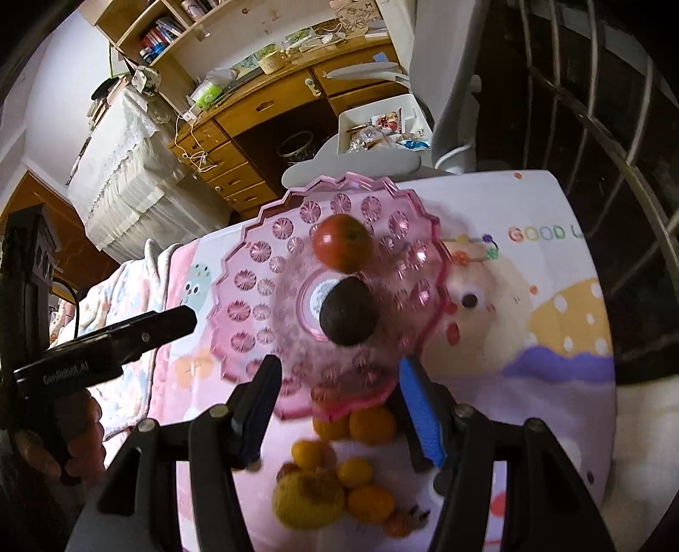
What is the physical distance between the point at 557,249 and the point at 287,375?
13.47 inches

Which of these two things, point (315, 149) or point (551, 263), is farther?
point (315, 149)

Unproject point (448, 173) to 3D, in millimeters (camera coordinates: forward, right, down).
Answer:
(397, 192, -211)

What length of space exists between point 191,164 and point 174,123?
1.093ft

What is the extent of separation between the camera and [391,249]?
275 millimetres

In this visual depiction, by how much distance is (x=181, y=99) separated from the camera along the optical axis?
3.184 ft

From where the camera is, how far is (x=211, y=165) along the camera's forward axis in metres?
1.129

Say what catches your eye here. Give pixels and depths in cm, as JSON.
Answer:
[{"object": "dark avocado", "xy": [348, 312], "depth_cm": 24.6}, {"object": "pink scalloped plate", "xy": [255, 289], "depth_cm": 33.0}, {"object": "red apple", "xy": [342, 247], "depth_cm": 24.6}, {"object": "yellow fruit", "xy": [307, 498], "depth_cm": 17.2}]

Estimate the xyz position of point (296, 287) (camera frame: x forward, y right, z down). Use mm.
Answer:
(340, -57, -7)

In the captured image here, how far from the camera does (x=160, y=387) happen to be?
0.578m

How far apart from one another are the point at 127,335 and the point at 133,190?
1.631m

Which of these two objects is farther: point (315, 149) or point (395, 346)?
point (315, 149)

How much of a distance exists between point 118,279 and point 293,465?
1.357 m

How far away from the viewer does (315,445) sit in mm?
238

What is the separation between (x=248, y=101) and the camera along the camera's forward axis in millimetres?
812

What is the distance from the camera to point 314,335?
30.3cm

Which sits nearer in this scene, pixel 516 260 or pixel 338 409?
pixel 338 409

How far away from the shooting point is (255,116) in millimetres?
888
